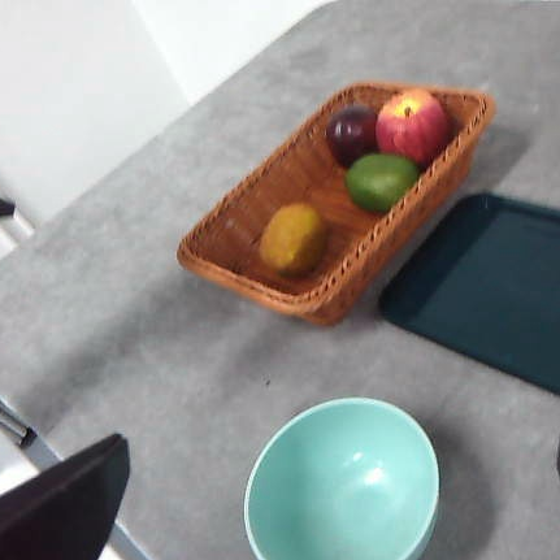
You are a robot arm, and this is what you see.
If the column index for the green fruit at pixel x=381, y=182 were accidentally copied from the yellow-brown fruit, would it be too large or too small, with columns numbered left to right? Too small
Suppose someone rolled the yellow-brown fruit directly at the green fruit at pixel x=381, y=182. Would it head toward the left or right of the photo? Right
